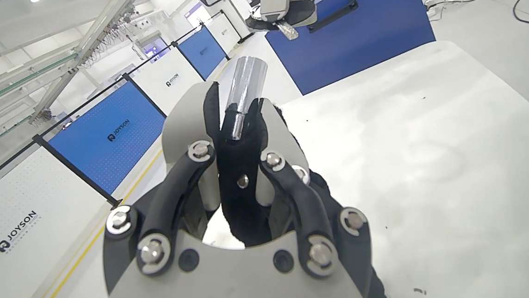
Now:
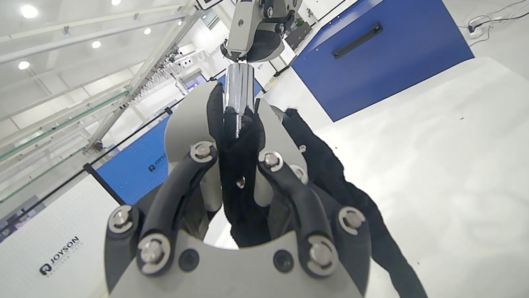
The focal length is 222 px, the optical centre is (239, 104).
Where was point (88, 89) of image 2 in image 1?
[28, 50]
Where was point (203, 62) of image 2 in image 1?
[163, 23]
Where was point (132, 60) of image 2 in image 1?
[80, 18]
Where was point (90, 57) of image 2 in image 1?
[29, 13]
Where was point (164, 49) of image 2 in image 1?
[118, 7]
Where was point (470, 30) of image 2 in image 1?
[426, 9]
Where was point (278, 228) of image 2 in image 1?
on the gripper
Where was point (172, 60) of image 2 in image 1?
[127, 20]
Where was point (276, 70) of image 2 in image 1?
[240, 36]
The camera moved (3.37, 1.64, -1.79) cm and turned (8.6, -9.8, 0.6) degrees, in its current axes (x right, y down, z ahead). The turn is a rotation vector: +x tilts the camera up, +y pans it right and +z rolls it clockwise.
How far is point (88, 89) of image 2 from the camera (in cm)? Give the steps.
Same point in image 1: (28, 50)
Lens distortion: too large to triangulate
Depth ≈ 580.6 cm
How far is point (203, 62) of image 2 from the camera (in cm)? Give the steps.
Same point in image 1: (163, 23)
Lens distortion: small
With the camera's turn undone = (163, 23) rotated by (-8.6, 9.8, -0.6) degrees = (205, 62)
Parallax in x = 205 − 203 = 2 px, too small to triangulate
Depth ≈ 697.1 cm
